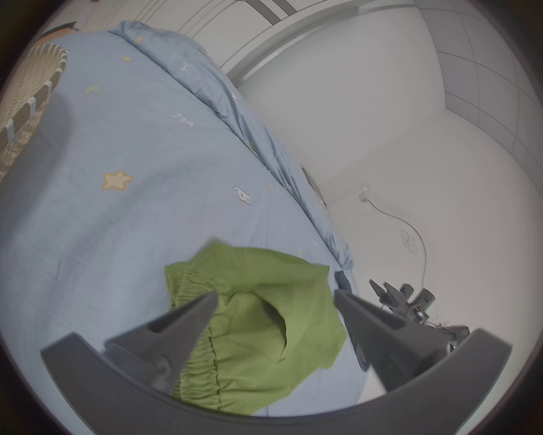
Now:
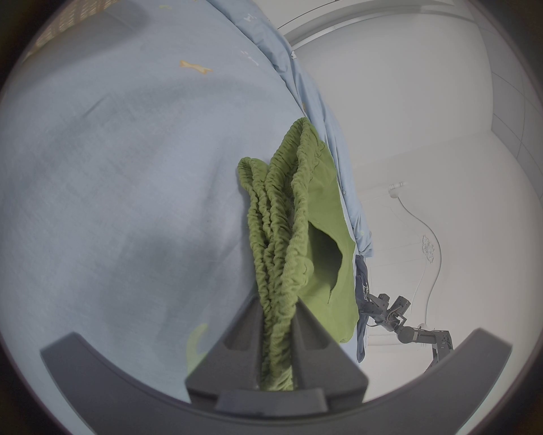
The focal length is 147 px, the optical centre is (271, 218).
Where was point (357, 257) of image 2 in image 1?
[337, 273]
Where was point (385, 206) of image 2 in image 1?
[358, 212]
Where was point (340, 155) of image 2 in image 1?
[297, 183]
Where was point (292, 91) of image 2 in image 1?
[237, 134]
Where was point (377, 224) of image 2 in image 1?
[354, 231]
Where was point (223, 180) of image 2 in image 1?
[157, 286]
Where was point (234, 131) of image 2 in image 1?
[161, 232]
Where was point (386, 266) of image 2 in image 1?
[372, 269]
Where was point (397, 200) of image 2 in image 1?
[368, 202]
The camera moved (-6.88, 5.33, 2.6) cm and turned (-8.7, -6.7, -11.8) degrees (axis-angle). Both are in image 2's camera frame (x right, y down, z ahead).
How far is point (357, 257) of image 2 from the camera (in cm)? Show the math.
In image 1: (337, 273)
Lens distortion: too large to triangulate
Estimated depth ≈ 60.4 cm
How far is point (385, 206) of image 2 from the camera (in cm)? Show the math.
In image 1: (358, 212)
Lens distortion: too large to triangulate
Estimated depth ≈ 119.6 cm
